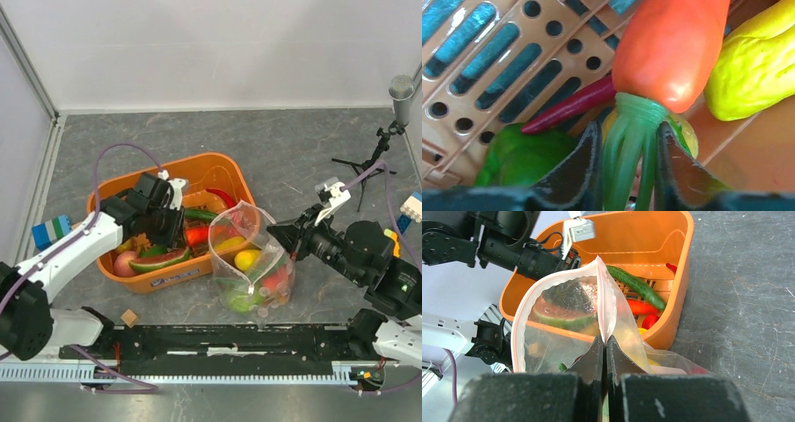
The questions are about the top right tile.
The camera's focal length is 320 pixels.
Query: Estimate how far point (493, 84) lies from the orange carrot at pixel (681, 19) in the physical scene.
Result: ~11.8 centimetres
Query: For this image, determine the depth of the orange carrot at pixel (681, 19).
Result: ~12.2 centimetres
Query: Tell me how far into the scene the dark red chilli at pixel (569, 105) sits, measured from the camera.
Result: ~17.9 centimetres
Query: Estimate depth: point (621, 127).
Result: ~12.2 centimetres
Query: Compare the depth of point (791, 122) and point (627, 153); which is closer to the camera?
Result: point (627, 153)
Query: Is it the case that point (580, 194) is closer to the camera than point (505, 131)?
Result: yes
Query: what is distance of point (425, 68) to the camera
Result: ~17.5 centimetres
